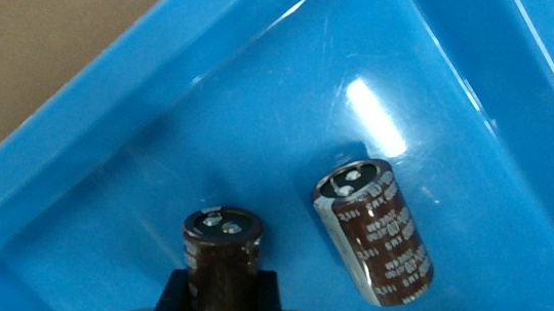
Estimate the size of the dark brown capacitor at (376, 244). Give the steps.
Actual size ≈ 5.1 cm
Edge pixels: (344, 167), (402, 303)
Size in the image = √((402 - 344)² + (303 - 167)²) = 148 px
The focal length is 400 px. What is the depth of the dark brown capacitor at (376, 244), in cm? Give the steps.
Distance = focal length × actual size / size in the image = 400 × 5.1 / 148 = 13.8 cm
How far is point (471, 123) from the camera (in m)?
0.15
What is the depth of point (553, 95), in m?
0.12
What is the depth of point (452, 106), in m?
0.15
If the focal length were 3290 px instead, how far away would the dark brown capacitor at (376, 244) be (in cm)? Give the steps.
Distance = focal length × actual size / size in the image = 3290 × 5.1 / 148 = 113.4 cm
